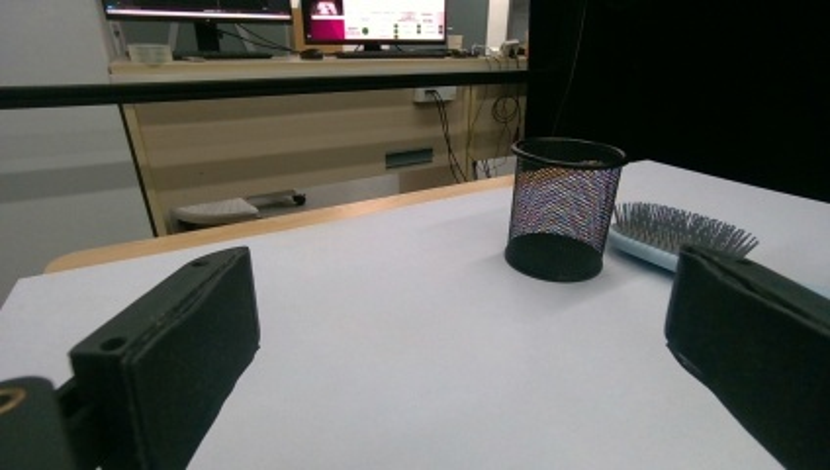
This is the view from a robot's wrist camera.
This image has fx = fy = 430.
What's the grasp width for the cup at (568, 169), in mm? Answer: Roughly 75 millimeters
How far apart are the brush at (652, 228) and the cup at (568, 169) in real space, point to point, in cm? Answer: Roughly 13.9 centimeters
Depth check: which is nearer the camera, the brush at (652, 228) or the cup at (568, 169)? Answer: The cup
